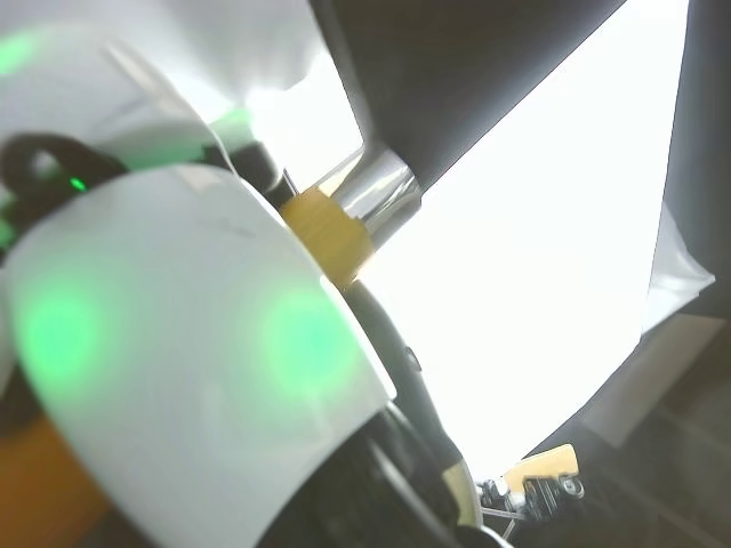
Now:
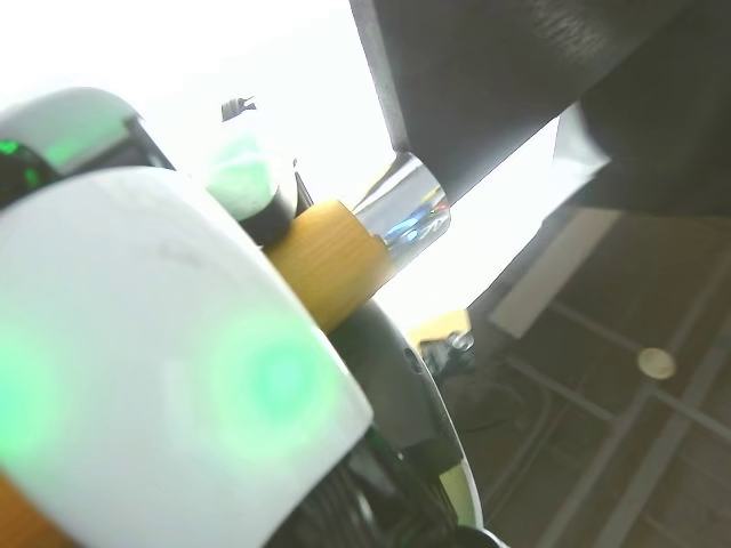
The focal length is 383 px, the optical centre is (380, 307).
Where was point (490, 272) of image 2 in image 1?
[587, 388]
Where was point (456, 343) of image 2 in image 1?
[567, 486]
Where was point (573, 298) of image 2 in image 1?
[682, 405]
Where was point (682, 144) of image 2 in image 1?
out of view
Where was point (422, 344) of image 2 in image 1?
[526, 480]
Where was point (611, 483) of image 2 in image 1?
out of view
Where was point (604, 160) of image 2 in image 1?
[708, 279]
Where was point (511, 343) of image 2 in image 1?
[607, 451]
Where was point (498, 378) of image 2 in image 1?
[593, 492]
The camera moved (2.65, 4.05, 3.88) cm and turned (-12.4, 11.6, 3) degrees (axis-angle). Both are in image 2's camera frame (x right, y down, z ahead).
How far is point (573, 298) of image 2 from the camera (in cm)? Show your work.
Same point in image 1: (682, 405)
Lens distortion: too large to triangulate
Depth ~ 225.8 cm
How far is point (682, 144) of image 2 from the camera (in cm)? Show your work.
Same point in image 1: out of view, so can't triangulate
Depth ~ 74.9 cm
